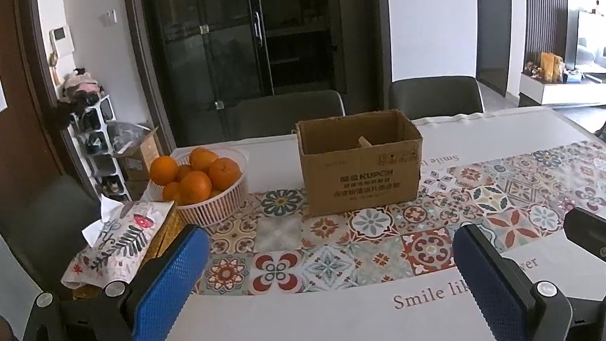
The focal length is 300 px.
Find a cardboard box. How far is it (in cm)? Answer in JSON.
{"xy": [346, 175], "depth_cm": 55.4}
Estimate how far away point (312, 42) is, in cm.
192.2
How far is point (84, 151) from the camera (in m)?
1.513
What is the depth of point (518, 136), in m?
0.799
